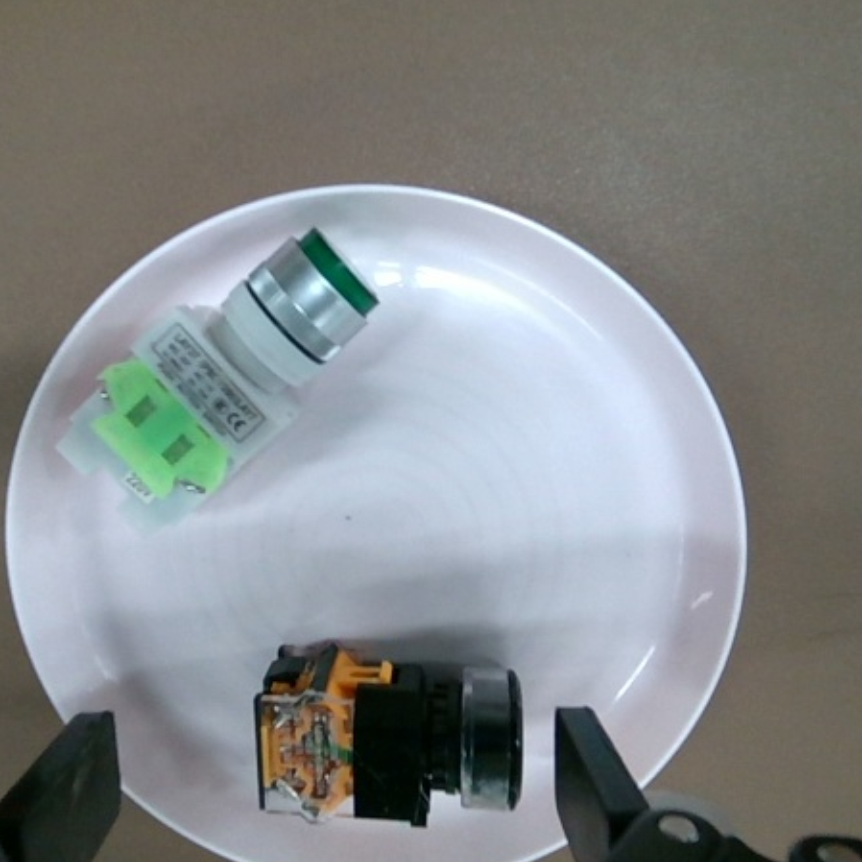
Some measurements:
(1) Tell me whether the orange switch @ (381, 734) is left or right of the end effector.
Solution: Right.
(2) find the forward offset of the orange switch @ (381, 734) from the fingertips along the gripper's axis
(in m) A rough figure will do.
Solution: 0.02 meters.
